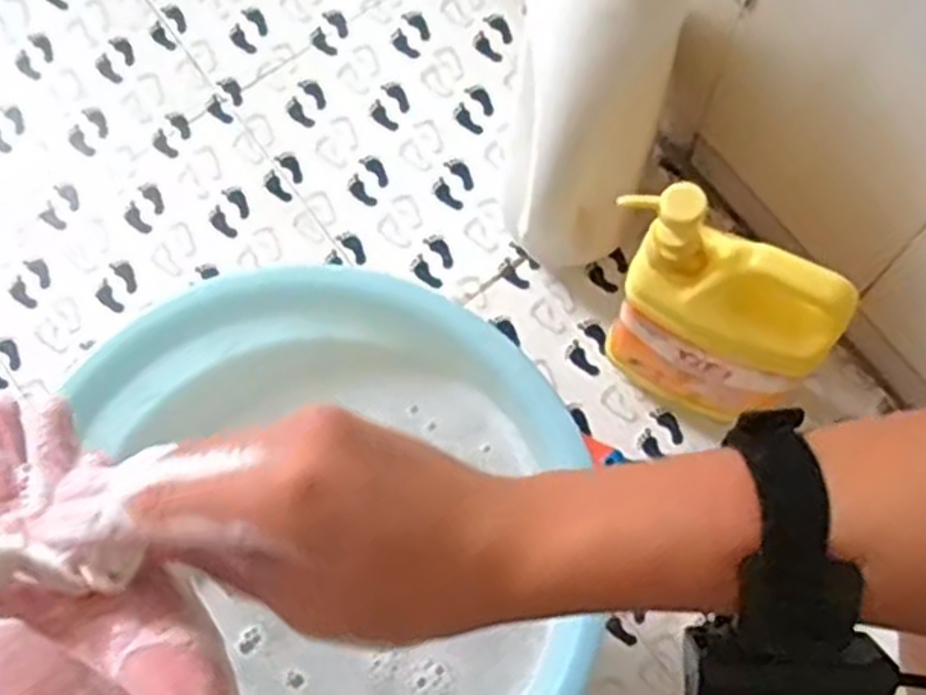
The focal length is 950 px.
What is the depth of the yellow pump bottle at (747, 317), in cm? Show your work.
Edge pixels: (620, 199), (841, 339)
Physical span ≈ 19.7 cm
Span in the image = √((841 - 620)² + (339 - 199)²) = 262 px
Distance from the camera = focal length × physical span / span in the image = 950 × 19.7 / 262 = 71.4 cm
